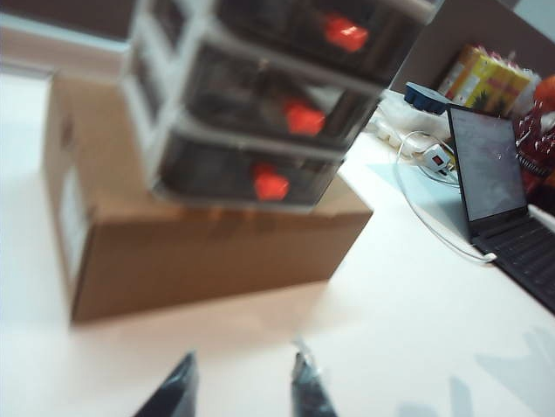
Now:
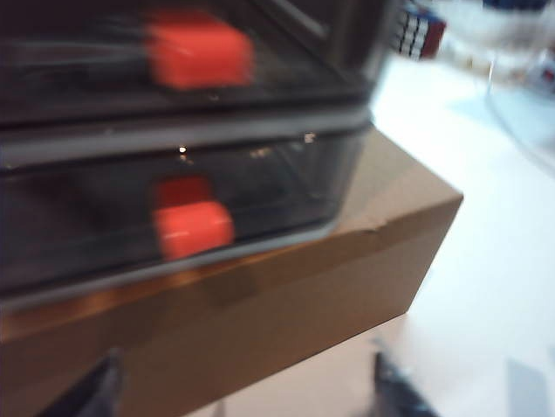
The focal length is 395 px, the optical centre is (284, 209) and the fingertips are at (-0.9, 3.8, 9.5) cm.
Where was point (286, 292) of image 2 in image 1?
[283, 239]
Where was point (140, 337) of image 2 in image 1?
[222, 239]
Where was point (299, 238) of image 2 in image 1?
[299, 210]
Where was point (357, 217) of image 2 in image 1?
[323, 208]
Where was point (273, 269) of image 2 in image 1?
[283, 223]
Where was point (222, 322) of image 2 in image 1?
[252, 245]
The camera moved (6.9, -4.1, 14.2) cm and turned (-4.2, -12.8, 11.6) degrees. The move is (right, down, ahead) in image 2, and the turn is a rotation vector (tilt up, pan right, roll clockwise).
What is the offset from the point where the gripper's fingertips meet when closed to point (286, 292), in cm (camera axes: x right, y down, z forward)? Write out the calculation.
Match in image 1: (283, 239)
Lens distortion: small
Without the rotation = (283, 239) rotated by (4.2, 12.8, -11.6) degrees = (375, 201)
Parallax in y = 201 - 292 = -91 px
Pixels from centre = 201 - 209 = -8 px
Depth = (focal length * move down - pixels from centre * move ahead) / parallax = (395 * (-4.1) - (-8) * 14.2) / (-91) = (-1619.5 - (-113.6)) / (-91) = -1505.9 / (-91) = 16.5 cm
Right of the camera = (x - centre x) * depth / focal length = (286 - 284) * 16.5 / 395 = 0.1 cm
Down from the camera = (y - centre y) * depth / focal length = (292 - 209) * 16.5 / 395 = 3.5 cm
Offset = (right, down, depth) - fingertips = (0.1, 3.5, 16.5) - (-0.9, 3.8, 9.5) = (1.0, -0.3, 7.0) cm
Between the fingers? no
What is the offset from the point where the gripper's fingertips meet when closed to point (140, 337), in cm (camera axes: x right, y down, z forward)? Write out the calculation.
Match in image 1: (222, 239)
Lens distortion: small
Without the rotation = (222, 239) rotated by (4.2, 12.8, -11.6) degrees = (315, 213)
Parallax in x = 315 - 140 = 175 px
Pixels from centre = 315 - 284 = 31 px
Depth = (focal length * move right - pixels from centre * move ahead) / parallax = (395 * 6.9 - 31 * 14.2) / 175 = (2725.5 - 440.2) / 175 = 2285.3 / 175 = 13.1 cm
Right of the camera = (x - centre x) * depth / focal length = (140 - 284) * 13.1 / 395 = -4.8 cm
Down from the camera = (y - centre y) * depth / focal length = (337 - 209) * 13.1 / 395 = 4.2 cm
Offset = (right, down, depth) - fingertips = (-4.8, 4.2, 13.1) - (-0.9, 3.8, 9.5) = (-3.9, 0.4, 3.6) cm
Between the fingers? no
